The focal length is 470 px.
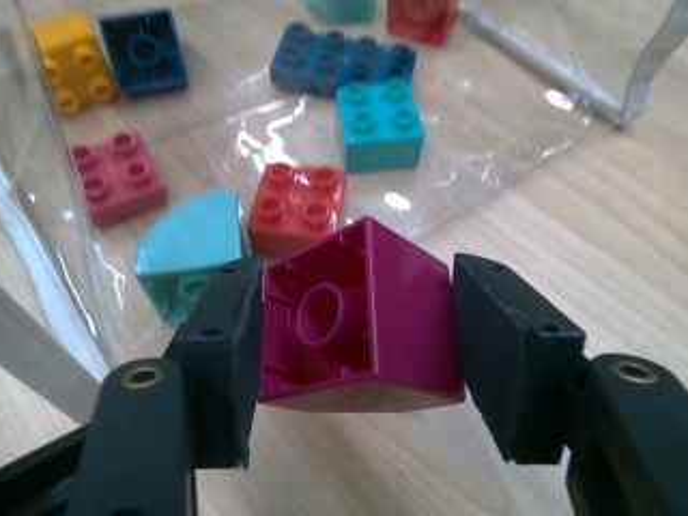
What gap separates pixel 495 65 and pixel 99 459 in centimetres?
24.3

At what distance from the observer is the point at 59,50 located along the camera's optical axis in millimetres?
185

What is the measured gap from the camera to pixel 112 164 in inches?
6.96

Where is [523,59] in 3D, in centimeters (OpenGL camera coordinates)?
(8.9, 9.9, -23.6)

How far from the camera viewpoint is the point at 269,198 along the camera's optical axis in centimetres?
16.1

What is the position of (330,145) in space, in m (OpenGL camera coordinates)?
(-0.007, 0.050, -0.206)

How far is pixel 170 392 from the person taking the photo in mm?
62

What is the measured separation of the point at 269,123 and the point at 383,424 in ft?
0.45

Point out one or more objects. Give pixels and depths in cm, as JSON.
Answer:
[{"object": "magenta brick", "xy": [357, 317], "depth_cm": 9.6}]

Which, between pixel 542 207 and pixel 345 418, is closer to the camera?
pixel 345 418

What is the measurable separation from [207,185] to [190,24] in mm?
113

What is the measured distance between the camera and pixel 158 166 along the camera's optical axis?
0.641ft

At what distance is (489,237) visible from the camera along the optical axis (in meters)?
0.18

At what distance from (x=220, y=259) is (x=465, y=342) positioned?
0.07 meters

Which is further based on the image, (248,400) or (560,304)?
(560,304)

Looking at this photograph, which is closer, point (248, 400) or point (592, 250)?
point (248, 400)

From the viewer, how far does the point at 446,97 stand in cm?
22.4

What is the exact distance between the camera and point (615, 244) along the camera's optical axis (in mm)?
187
